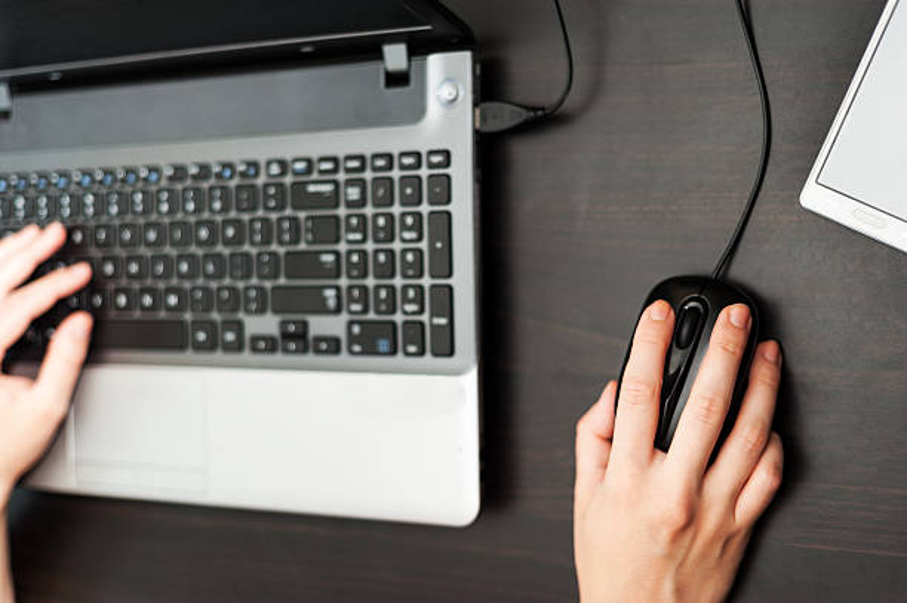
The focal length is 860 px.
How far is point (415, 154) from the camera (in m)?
0.488
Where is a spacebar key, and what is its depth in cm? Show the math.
Pixel: (141, 335)
Endpoints: (92, 337), (187, 335)
Apparent size = sqrt((187 - 92)^2 + (337 - 335)^2) = 95 px
Real size: about 6.0 cm
Distance = focal length * real size / apparent size = 860 * 6.0 / 95 = 54.3 cm
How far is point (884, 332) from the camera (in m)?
0.467
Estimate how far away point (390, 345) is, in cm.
49.4
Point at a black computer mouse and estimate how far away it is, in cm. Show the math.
Pixel: (694, 345)
Endpoints: (666, 451), (706, 277)
Apparent size = sqrt((706 - 666)^2 + (451 - 277)^2) = 179 px
Real size: about 9.5 cm
Distance = focal length * real size / apparent size = 860 * 9.5 / 179 = 45.6 cm
